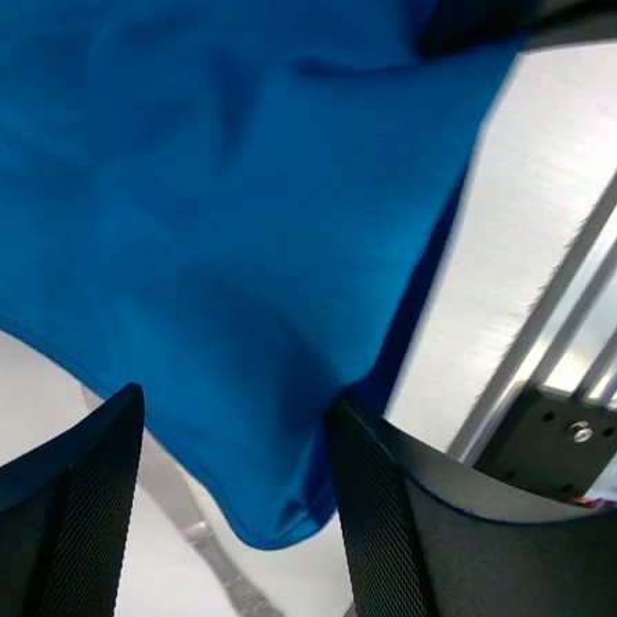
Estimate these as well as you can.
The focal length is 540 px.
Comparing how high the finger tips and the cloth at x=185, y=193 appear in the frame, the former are lower.
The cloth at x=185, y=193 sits 0.087 m from the gripper's fingertips.
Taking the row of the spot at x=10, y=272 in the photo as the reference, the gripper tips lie below it.
